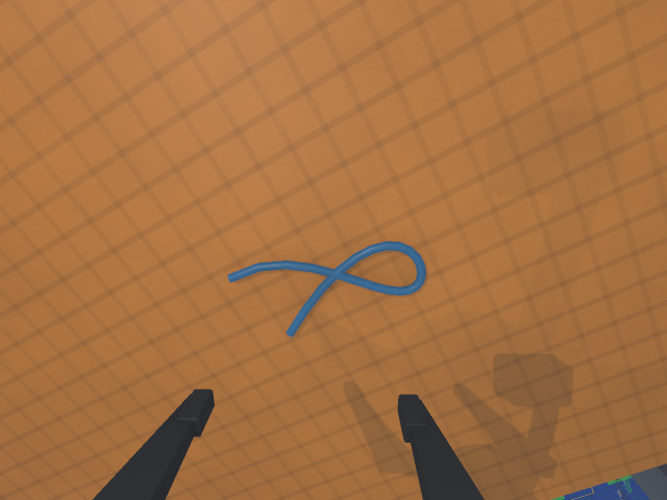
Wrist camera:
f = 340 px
Which one is less deep in the scene, the surface at [75, 498] or the surface at [615, 313]?
surface at [615, 313]
dist the surface at [343, 41] to the surface at [348, 188]? (in inches)
3.0
Which is closer to where the photo was taken from, the surface at [498, 482] or the surface at [190, 100]?
surface at [190, 100]
Depth of the surface at [343, 41] from the viewer? (in inches)
7.0
Guess how far the surface at [250, 159] is from the lens. (in inches)
7.8
